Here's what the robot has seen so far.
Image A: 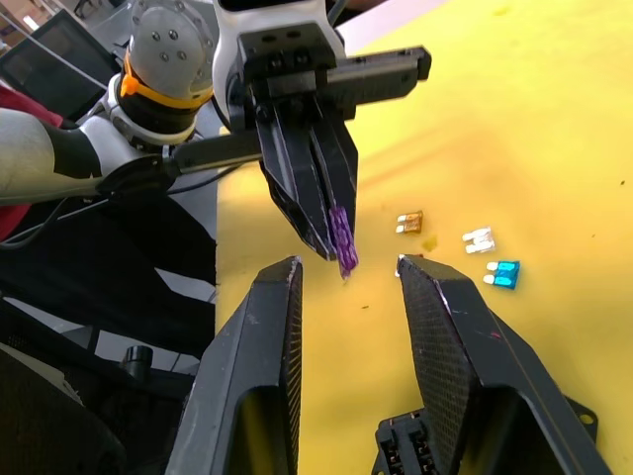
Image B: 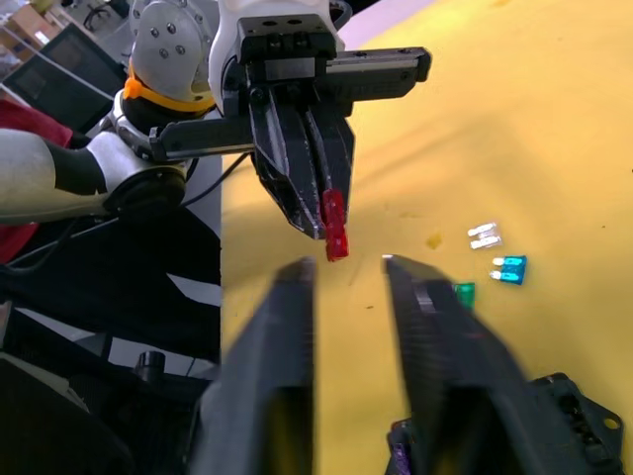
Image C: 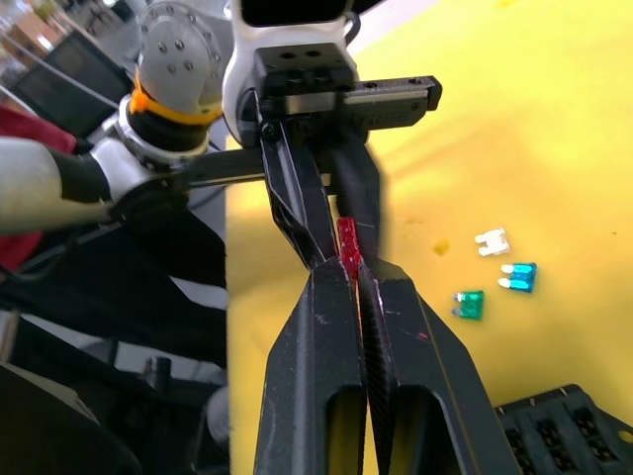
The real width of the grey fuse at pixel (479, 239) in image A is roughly two centimetres.
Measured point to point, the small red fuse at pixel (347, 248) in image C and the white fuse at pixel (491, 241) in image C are nineteen centimetres apart.
